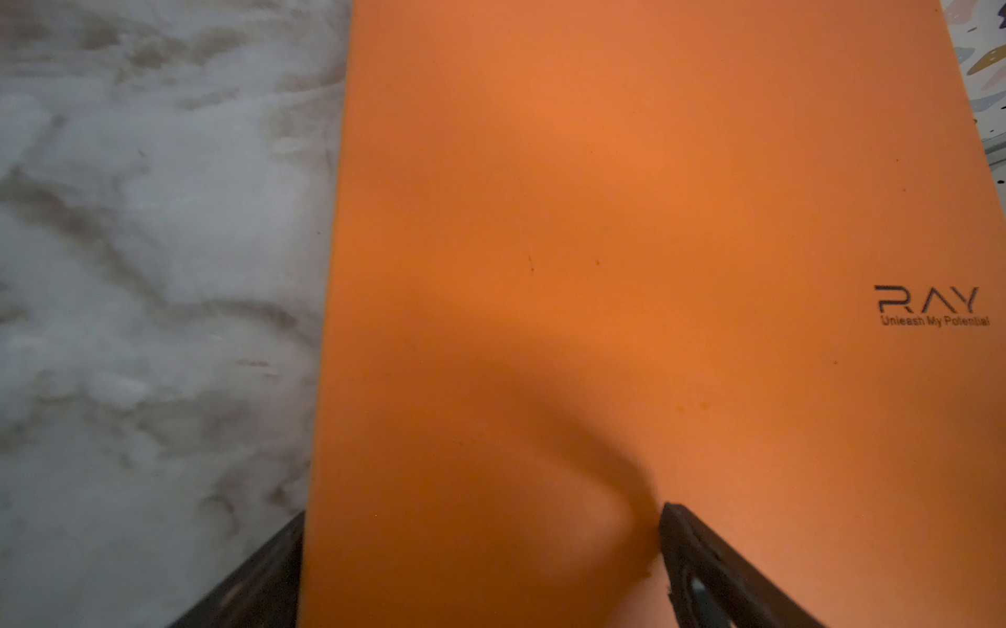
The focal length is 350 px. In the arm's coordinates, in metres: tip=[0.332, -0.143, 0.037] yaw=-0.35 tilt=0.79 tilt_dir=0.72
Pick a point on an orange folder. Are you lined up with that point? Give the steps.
Orange folder: pixel (641, 188)
Going straight down, the gripper lands at: (493, 533)
Offset right in the picture: about 0.039 m
Offset up in the picture: about 0.093 m
Picture right, in the arm's axes = (cos(yaw), sin(yaw)) = (cos(-0.35), sin(-0.35)) = (0.939, -0.343)
Picture up, in the arm's axes = (-sin(yaw), cos(yaw)) = (0.343, 0.939)
Move = offset right * picture right + offset up * picture up = 0.039 * (0.939, -0.343) + 0.093 * (0.343, 0.939) = (0.069, 0.074) m
Goal = tip + move = (0.332, -0.143) + (0.069, 0.074) = (0.401, -0.069) m
Distance to move = sqrt(0.069^2 + 0.074^2) = 0.101 m
Lined up (within 0.02 m)? 0.101 >= 0.02, so no
